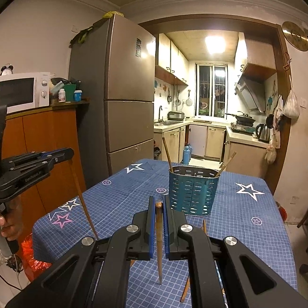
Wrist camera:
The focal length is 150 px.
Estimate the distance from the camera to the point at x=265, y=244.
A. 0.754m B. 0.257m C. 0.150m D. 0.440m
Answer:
B.
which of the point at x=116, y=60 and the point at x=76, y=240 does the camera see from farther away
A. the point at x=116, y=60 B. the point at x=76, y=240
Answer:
A.
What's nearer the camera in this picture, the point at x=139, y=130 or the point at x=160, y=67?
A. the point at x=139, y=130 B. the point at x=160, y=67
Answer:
A.
